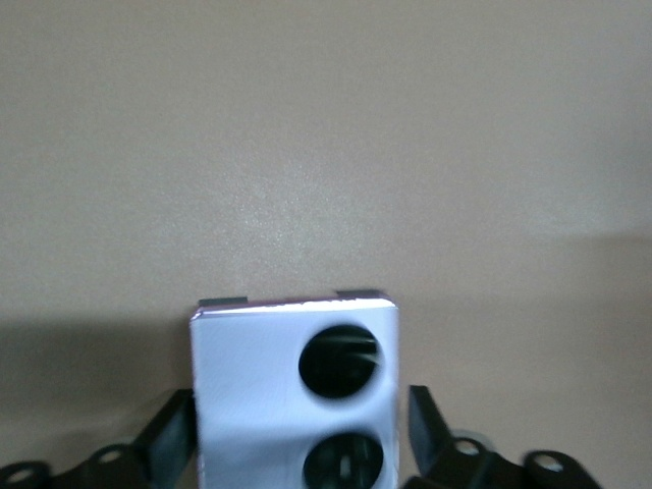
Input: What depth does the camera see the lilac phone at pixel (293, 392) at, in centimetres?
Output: I'd estimate 13.1 centimetres.
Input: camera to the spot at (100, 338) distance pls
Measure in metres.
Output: Roughly 0.144 metres.
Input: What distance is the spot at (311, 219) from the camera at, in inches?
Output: Approximately 6.7 inches.
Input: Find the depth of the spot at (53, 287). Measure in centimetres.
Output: Around 14.1 centimetres.
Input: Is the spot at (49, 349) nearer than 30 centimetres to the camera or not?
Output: Yes.
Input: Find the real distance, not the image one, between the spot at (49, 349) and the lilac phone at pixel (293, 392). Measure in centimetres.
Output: About 8.9 centimetres.
